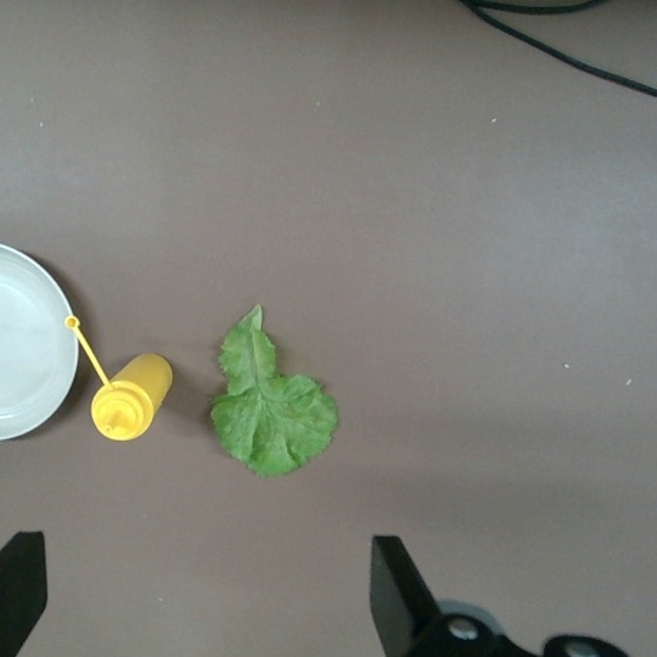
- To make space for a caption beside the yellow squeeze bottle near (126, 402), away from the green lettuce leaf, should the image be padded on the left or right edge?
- Left.
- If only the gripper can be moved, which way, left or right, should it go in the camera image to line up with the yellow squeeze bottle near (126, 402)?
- Left.
